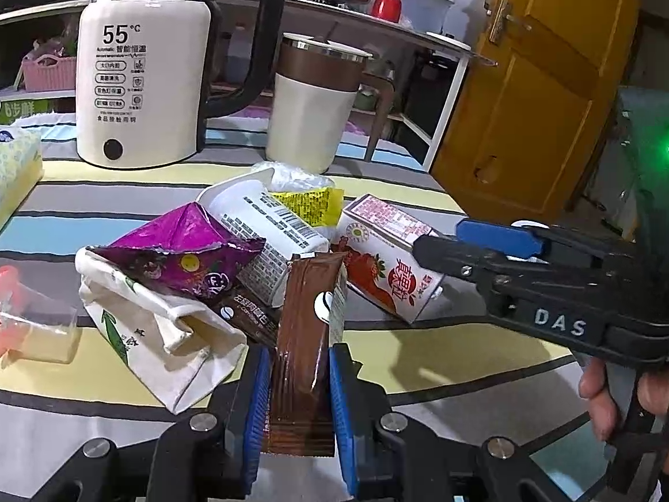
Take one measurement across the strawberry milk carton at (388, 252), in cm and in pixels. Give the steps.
True span ~ 6.0 cm
Edges: (364, 296), (410, 215)
Apparent span = sqrt((410 - 364)**2 + (296 - 215)**2) = 93 px
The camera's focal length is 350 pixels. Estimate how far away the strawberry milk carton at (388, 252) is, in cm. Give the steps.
Distance = focal length * true span / apparent span = 350 * 6.0 / 93 = 22.6 cm
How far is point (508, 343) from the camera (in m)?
0.223
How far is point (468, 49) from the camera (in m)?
0.817
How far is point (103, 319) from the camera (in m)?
0.157
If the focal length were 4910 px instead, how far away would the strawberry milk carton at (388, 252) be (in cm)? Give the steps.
Distance = focal length * true span / apparent span = 4910 * 6.0 / 93 = 316.8 cm
